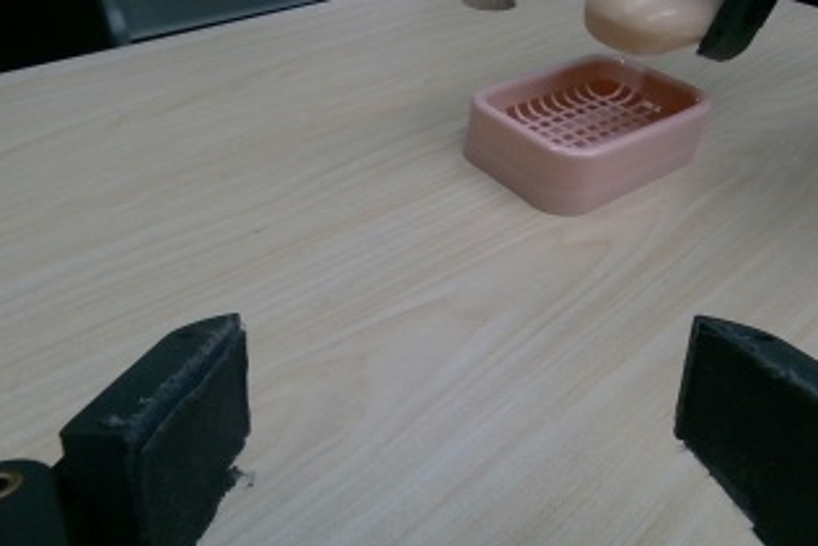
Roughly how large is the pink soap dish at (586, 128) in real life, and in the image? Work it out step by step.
True size ≈ 13.1 cm
Edges: (480, 167), (705, 98)
Apparent size = √((705 − 480)² + (167 − 98)²) = 235 px
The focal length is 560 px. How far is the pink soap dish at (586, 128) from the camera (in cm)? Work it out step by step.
Depth = focal length × true size / apparent size = 560 × 13.1 / 235 = 31.2 cm
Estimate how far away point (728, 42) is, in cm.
25.2
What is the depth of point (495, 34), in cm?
44.7
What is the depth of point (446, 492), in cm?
18.2
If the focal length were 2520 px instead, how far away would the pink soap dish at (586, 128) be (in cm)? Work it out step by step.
Depth = focal length × true size / apparent size = 2520 × 13.1 / 235 = 140.5 cm
